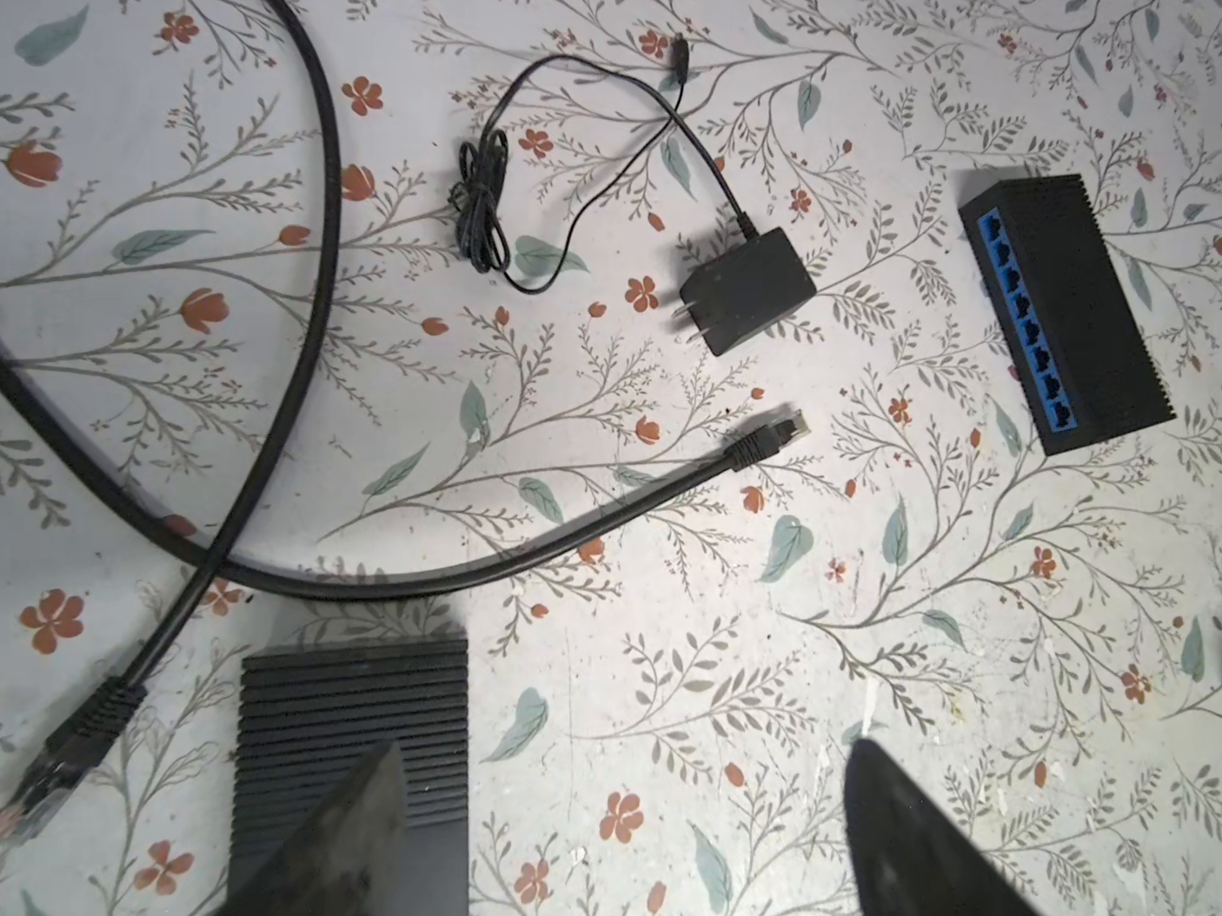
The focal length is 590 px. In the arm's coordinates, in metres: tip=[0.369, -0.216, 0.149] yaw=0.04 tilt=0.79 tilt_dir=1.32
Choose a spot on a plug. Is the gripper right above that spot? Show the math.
Plug: pixel (747, 290)
Where the gripper would land: (518, 692)
Offset right in the picture ~ 0.089 m
Offset up in the picture ~ 0.152 m
Picture right, in the arm's axes = (cos(yaw), sin(yaw)) = (cos(0.04), sin(0.04)) = (0.999, 0.040)
Picture up, in the arm's axes = (-sin(yaw), cos(yaw)) = (-0.040, 0.999)
Move = offset right * picture right + offset up * picture up = 0.089 * (0.999, 0.040) + 0.152 * (-0.040, 0.999) = (0.083, 0.155) m
Target = tip + move = (0.369, -0.216) + (0.083, 0.155) = (0.452, -0.061) m
Distance to move = sqrt(0.083**2 + 0.155**2) = 0.176 m
Lined up (within 0.02 m)? 0.176 >= 0.02, so no
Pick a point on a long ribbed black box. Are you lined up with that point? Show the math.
Long ribbed black box: pixel (1088, 377)
Where the gripper would land: (518, 692)
Offset right in the picture ~ 0.285 m
Offset up in the picture ~ 0.134 m
Picture right, in the arm's axes = (cos(yaw), sin(yaw)) = (cos(0.04), sin(0.04)) = (0.999, 0.040)
Picture up, in the arm's axes = (-sin(yaw), cos(yaw)) = (-0.040, 0.999)
Move = offset right * picture right + offset up * picture up = 0.285 * (0.999, 0.040) + 0.134 * (-0.040, 0.999) = (0.279, 0.145) m
Target = tip + move = (0.369, -0.216) + (0.279, 0.145) = (0.648, -0.071) m
Distance to move = sqrt(0.279**2 + 0.145**2) = 0.314 m
Lined up (within 0.02 m)? 0.314 >= 0.02, so no
